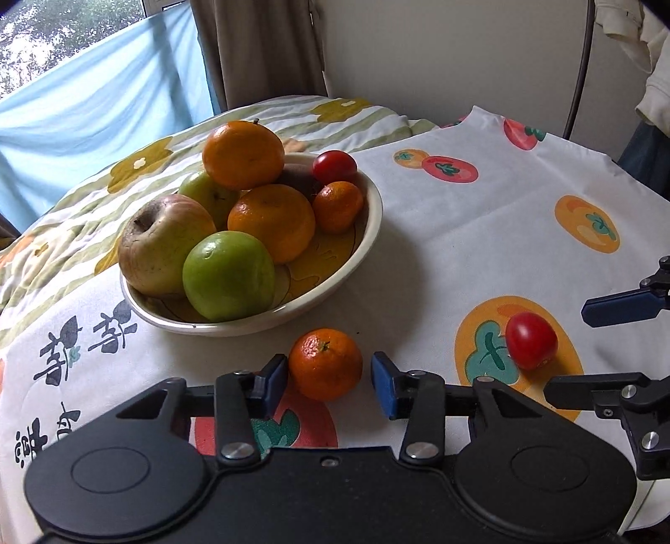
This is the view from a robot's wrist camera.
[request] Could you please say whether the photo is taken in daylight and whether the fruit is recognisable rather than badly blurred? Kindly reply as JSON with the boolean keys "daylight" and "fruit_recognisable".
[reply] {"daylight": true, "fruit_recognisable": true}
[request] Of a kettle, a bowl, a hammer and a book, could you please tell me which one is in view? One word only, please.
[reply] Bowl
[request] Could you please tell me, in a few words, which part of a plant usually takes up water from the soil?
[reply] The roots
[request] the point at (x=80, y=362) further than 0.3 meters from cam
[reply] No.
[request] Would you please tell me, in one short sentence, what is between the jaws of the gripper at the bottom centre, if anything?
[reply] A small orange citrus fruit is between the jaws, though it may not be firmly gripped.
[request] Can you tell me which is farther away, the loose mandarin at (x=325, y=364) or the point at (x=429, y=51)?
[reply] The point at (x=429, y=51).
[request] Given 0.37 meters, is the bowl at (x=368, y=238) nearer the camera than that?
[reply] Yes.
